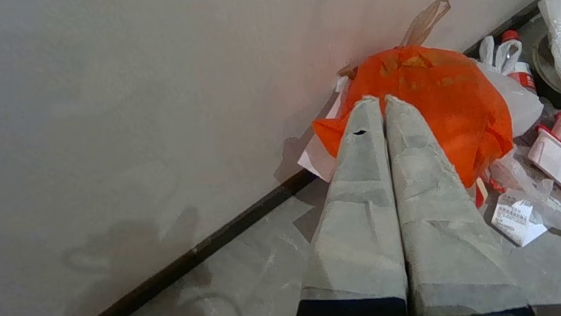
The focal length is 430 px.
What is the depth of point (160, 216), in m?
0.56
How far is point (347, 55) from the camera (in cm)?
57.8
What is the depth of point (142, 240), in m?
0.58
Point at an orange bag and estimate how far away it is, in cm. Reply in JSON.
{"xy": [433, 78], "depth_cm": 53.1}
